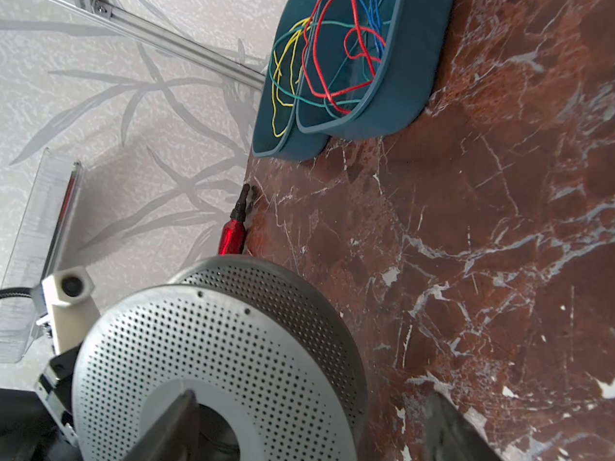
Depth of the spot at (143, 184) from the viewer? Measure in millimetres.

Roughly 744mm

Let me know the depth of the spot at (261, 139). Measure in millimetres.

Roughly 532mm

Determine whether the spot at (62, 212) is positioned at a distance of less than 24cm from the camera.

No

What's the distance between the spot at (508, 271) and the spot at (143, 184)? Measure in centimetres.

Roughly 74.6cm

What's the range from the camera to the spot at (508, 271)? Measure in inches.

Roughly 8.0in

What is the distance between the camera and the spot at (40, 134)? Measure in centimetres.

Roughly 65.5cm

